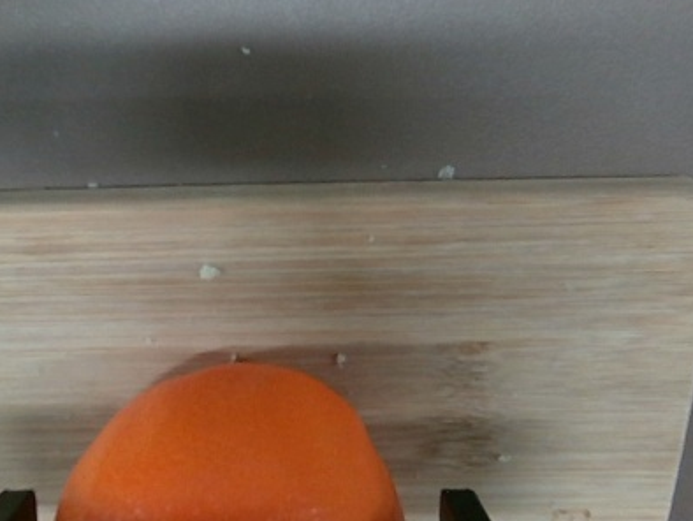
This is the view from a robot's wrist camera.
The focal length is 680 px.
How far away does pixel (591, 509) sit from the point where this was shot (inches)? about 7.2 inches
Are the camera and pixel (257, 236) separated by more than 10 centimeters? yes
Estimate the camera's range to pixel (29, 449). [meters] about 0.164 meters
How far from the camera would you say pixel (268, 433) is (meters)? about 0.127 meters
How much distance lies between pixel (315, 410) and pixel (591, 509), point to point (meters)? about 0.089 meters
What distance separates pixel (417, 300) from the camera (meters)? about 0.157 meters
